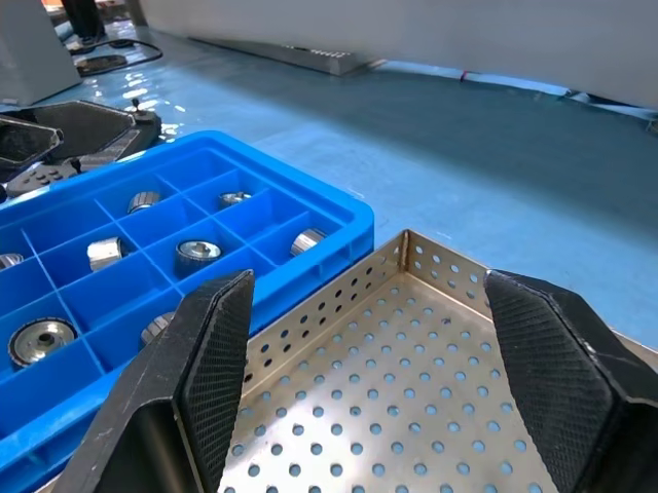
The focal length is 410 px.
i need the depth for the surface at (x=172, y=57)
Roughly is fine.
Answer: 85 cm.
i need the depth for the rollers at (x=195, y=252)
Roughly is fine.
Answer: 28 cm.
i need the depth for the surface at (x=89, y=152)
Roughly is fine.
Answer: 19 cm.
